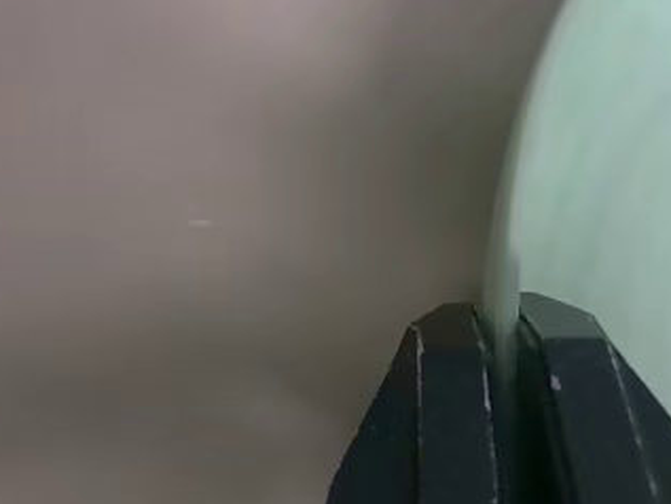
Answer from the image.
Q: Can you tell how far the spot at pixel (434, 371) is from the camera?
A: ~7.8 centimeters
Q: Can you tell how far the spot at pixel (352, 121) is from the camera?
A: ~12.3 centimeters
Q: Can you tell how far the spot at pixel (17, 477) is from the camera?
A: ~10.4 centimeters
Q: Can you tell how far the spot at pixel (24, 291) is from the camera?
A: ~10.7 centimeters
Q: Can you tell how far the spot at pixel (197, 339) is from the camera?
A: ~11.2 centimeters
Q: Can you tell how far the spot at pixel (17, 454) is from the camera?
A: ~10.4 centimeters
